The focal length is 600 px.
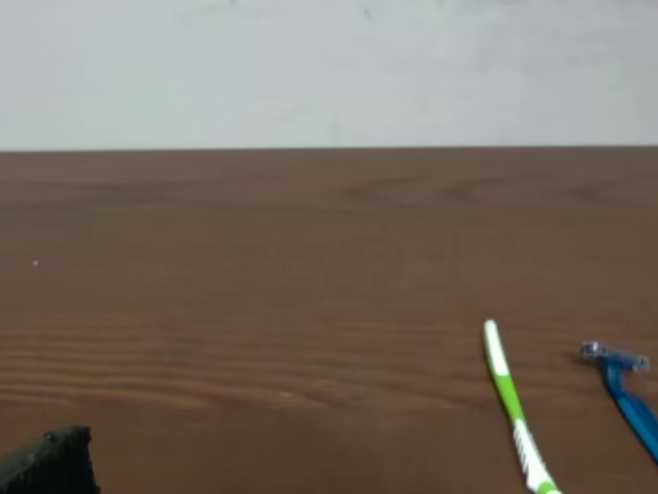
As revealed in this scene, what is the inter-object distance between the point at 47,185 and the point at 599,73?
21.10 inches

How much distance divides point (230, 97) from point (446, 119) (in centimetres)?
21.6

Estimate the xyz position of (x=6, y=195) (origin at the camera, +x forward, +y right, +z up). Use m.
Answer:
(0.573, -0.298, 0.048)

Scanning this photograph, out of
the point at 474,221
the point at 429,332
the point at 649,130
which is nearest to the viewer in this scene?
the point at 429,332

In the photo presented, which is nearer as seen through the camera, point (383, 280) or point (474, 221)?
point (383, 280)

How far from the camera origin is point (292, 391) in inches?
13.21

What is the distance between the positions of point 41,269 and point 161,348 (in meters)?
0.148

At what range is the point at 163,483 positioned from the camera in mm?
290

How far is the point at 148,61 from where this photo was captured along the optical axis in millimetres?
587

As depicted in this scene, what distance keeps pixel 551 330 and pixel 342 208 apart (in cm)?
21.2

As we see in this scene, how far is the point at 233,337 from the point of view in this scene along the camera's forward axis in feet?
1.241

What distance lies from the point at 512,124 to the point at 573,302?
261mm

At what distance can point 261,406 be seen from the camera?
32.8 centimetres

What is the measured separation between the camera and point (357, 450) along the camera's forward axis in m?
0.298

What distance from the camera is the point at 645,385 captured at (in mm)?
318

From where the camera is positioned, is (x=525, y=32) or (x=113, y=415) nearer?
(x=113, y=415)

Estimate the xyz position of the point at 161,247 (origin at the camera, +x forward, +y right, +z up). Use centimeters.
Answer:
(47.6, -12.9, 0.0)

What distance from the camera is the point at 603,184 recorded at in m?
0.524

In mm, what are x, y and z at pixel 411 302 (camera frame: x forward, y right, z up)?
(395, 55, -36)

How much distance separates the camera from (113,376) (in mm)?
357

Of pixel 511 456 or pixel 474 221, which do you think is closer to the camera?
pixel 511 456

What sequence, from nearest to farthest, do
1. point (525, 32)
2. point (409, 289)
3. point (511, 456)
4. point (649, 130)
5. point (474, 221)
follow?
1. point (511, 456)
2. point (409, 289)
3. point (474, 221)
4. point (525, 32)
5. point (649, 130)

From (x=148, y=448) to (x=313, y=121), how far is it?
15.01 inches
